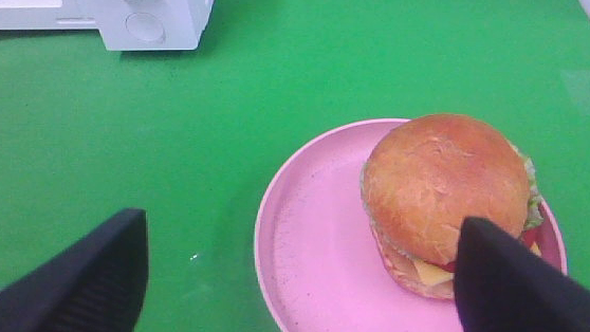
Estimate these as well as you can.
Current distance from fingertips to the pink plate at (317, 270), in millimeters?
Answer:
261mm
